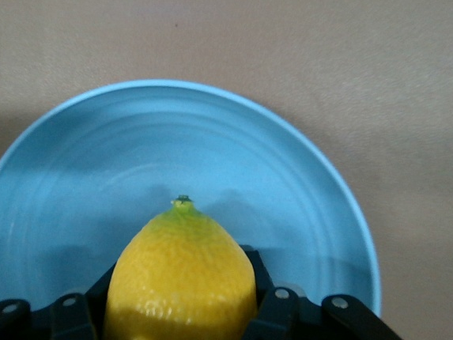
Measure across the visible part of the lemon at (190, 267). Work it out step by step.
Physical size ~ 5.2 cm
Edges: (115, 267), (251, 267)
Apparent size = 251 - 115 = 136 px
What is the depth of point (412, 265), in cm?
15.3
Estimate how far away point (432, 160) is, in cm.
14.7
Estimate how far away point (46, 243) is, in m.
0.166
